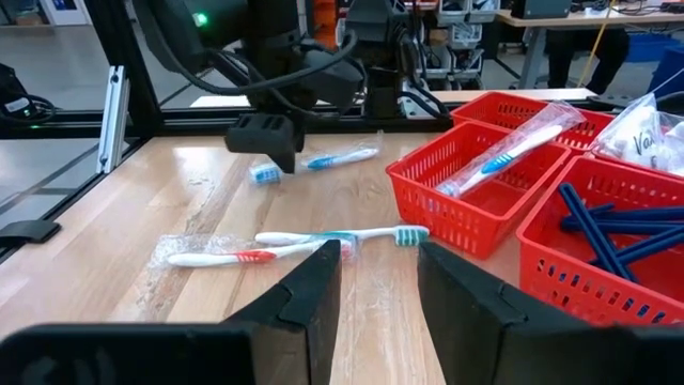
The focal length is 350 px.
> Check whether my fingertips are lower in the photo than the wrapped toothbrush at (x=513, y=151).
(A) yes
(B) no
A
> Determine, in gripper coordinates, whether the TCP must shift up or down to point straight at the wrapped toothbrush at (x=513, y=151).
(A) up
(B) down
B
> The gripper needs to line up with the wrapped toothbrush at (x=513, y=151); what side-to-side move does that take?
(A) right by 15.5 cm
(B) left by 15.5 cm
A
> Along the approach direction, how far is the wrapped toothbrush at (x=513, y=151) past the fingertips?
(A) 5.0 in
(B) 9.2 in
B
